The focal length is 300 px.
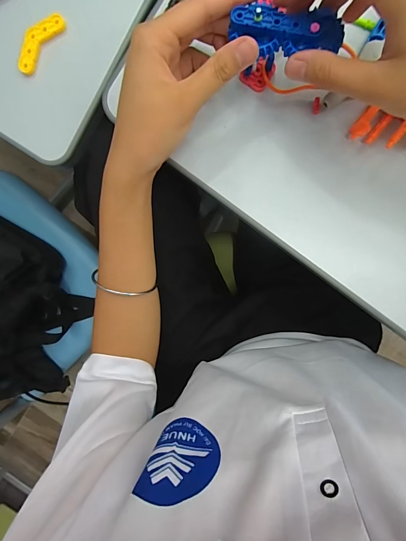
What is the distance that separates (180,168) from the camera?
275 mm

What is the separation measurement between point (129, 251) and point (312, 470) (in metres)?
0.218

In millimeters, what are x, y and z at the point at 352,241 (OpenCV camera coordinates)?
(138, -26, 279)

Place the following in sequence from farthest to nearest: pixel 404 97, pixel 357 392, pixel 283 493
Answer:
1. pixel 357 392
2. pixel 283 493
3. pixel 404 97

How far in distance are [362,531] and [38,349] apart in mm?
627

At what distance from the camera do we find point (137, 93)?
8.23 inches

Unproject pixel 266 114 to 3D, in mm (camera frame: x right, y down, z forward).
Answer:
(56, -138, 268)

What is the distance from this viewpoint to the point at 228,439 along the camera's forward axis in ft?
0.767

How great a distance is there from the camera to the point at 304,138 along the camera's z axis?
268 millimetres

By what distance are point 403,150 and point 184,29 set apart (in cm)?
20.4

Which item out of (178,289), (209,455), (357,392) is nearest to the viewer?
(209,455)

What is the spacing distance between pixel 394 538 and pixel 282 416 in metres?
0.098

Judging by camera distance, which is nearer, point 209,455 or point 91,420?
point 209,455

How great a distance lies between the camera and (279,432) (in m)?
0.233

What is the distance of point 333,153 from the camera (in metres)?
0.267

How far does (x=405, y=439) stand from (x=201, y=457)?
141mm

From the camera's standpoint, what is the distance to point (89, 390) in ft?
1.015

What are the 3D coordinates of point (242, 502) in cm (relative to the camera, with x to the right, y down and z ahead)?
(2.5, 14.4, 18.9)

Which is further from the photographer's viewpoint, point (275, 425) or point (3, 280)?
point (3, 280)

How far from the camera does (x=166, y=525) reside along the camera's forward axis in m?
0.182

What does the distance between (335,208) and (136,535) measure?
281mm

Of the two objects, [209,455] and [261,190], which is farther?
[261,190]

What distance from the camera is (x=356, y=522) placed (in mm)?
162
